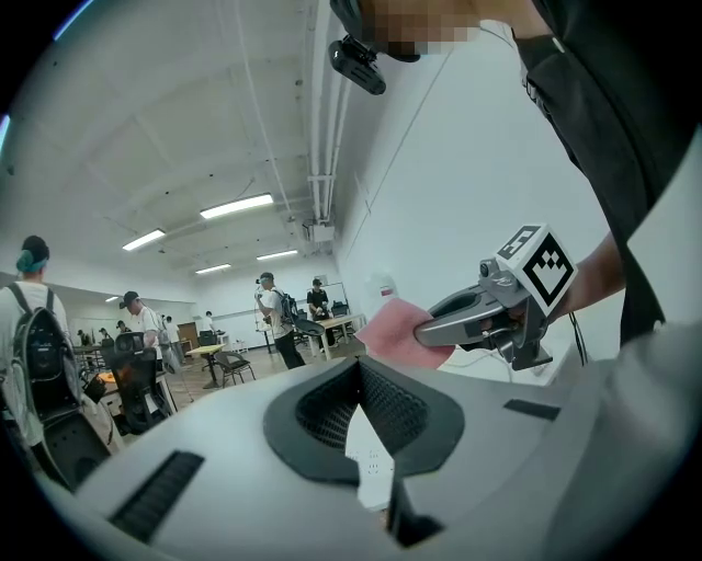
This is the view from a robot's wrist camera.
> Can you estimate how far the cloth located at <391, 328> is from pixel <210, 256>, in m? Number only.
6.07
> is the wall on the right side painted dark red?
No, it's white.
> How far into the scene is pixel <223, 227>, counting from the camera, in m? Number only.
3.34
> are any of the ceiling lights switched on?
Yes, several are lit.
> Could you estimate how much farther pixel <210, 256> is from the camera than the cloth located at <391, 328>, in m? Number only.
4.01
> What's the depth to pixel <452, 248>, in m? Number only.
0.94
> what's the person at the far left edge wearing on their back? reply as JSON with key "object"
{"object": "backpack"}
